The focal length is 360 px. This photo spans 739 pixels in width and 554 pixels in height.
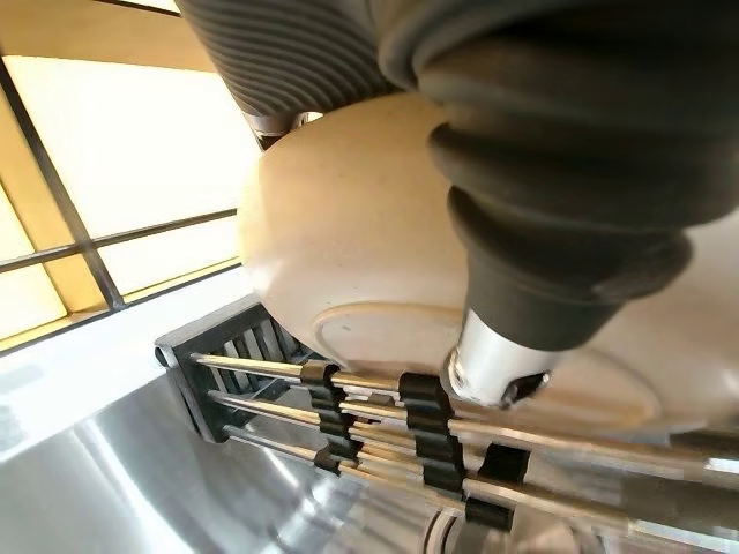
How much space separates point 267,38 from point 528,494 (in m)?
0.149

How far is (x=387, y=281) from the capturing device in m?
0.103

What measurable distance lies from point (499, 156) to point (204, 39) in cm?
5.9

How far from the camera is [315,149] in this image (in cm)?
8.4

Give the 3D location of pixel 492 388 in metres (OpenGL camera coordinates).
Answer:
(0.032, -0.025, -0.097)

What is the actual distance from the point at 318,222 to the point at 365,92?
3.3cm

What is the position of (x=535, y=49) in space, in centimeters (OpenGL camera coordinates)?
(1.9, 2.9, -4.2)

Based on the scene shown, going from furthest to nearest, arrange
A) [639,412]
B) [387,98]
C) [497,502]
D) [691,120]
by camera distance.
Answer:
1. [497,502]
2. [639,412]
3. [387,98]
4. [691,120]

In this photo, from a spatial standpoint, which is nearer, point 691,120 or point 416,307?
point 691,120

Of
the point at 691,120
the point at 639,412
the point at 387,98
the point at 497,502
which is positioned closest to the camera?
the point at 691,120

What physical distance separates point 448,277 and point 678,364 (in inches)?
2.59

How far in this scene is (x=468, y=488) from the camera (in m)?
0.162

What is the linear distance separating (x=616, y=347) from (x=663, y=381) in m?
0.015

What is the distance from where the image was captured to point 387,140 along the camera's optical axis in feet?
0.254

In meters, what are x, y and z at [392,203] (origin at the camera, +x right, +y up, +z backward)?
(0.004, 0.022, -0.085)

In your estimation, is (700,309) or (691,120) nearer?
(691,120)

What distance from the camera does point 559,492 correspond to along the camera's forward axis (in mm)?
107

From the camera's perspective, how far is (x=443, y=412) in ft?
0.487

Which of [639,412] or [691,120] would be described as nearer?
[691,120]

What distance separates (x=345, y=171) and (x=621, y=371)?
9.4 cm

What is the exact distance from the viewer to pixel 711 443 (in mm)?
103

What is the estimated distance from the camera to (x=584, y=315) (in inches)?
2.40

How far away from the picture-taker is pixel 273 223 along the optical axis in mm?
97
